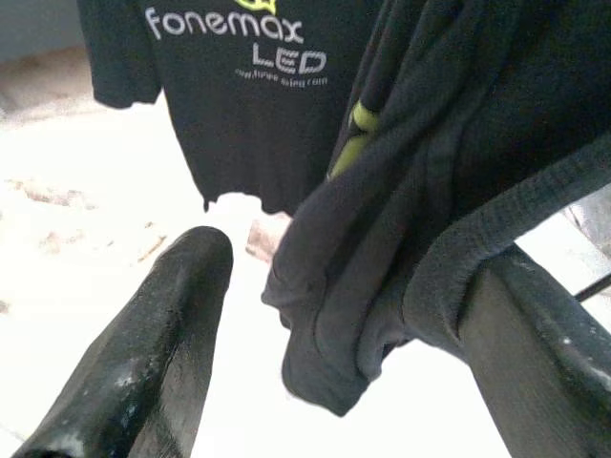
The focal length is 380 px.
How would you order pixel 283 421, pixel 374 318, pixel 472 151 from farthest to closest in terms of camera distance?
pixel 283 421, pixel 374 318, pixel 472 151

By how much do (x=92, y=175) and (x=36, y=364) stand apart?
0.459 m

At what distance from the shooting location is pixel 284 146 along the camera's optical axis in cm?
60.2

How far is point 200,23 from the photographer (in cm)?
45.0

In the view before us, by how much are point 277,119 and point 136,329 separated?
1.741ft

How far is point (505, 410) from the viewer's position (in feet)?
0.242

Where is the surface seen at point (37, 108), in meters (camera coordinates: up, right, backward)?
(0.348, -0.740, -1.053)

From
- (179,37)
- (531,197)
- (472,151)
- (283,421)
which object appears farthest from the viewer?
(283,421)

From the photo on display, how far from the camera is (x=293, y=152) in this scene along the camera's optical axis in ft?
1.995

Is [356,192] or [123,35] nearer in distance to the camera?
[356,192]

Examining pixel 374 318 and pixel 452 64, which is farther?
pixel 374 318

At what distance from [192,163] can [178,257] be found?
63.5 centimetres

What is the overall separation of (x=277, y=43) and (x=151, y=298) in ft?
1.486

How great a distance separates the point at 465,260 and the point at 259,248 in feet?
2.794

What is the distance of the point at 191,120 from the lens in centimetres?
58.9

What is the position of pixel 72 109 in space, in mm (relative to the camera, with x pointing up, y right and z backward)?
(349, -651, -1063)

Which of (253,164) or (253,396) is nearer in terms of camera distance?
(253,164)

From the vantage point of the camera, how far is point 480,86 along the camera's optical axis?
91 mm

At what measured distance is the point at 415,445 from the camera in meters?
0.759

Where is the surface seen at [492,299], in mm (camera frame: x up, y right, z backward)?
(-13, 37, -76)

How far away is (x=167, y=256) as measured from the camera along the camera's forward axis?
81 mm

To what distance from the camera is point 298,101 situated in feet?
1.720

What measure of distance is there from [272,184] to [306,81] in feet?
0.757
